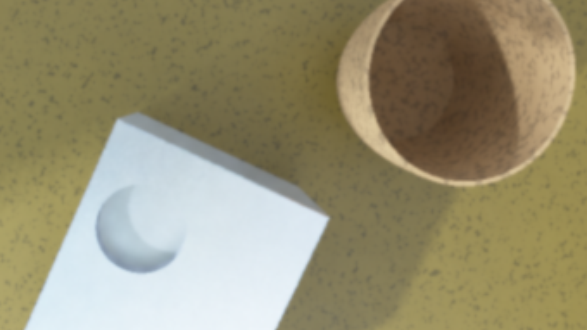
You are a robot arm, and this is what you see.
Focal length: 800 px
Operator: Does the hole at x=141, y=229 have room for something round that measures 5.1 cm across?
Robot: no
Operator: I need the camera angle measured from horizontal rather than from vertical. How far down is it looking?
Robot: 82 degrees
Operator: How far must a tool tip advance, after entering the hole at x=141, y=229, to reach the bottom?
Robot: 0.9 cm
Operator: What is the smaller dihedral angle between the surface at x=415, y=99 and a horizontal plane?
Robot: 0 degrees
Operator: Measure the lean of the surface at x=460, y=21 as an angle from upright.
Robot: 7 degrees
